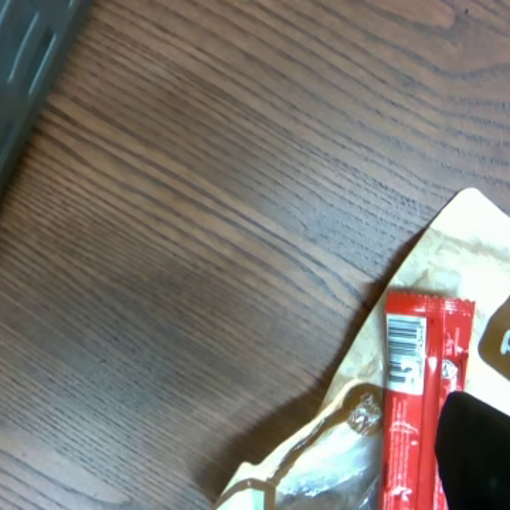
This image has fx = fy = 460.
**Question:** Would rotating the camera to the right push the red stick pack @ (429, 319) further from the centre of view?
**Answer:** no

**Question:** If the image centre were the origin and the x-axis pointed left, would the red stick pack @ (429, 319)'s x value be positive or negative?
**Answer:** negative

